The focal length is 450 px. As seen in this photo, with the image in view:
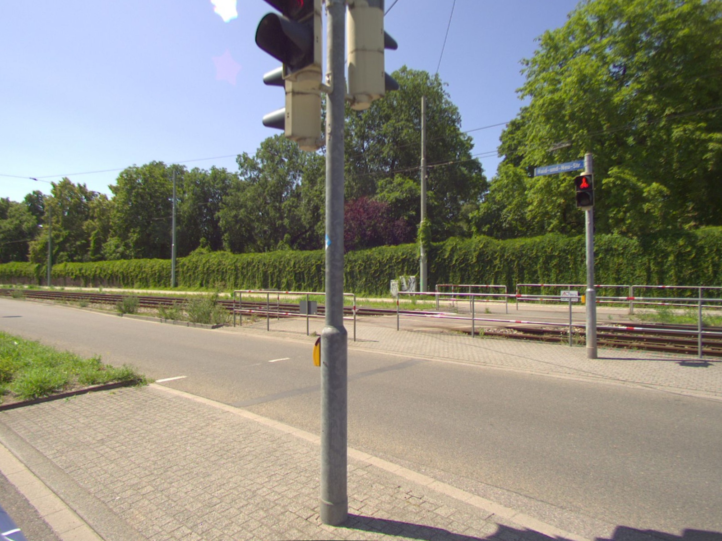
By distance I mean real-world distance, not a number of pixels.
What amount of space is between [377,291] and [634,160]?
1369 cm

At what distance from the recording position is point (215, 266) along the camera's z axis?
35.3 metres

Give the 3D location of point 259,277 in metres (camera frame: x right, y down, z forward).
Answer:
(-7.41, 0.48, 32.20)

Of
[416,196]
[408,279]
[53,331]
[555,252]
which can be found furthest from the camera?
[416,196]

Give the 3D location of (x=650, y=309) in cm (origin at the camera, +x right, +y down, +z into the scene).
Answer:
(965, 126, 1576)

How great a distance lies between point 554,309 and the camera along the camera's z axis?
59.4 ft

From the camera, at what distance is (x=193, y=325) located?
515 inches

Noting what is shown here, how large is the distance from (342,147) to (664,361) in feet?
24.1

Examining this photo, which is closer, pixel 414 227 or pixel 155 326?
pixel 155 326

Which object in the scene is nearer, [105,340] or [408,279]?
[105,340]

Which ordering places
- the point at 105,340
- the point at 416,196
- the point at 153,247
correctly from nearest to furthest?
the point at 105,340 → the point at 416,196 → the point at 153,247

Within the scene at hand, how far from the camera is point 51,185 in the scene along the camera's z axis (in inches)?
2485

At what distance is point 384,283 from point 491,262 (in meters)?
6.28

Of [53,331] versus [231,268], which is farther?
[231,268]

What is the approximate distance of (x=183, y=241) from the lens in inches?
1930

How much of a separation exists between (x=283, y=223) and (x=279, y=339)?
3196 centimetres

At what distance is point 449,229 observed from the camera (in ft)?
92.8

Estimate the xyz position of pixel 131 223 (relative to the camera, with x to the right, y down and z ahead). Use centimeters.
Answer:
(-2662, -526, 5039)

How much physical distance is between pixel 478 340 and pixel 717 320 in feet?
26.4

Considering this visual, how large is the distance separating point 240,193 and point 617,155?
35.3 meters

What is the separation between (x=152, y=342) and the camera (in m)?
9.85

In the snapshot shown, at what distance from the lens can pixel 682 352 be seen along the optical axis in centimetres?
905

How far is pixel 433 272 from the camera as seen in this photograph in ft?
78.5
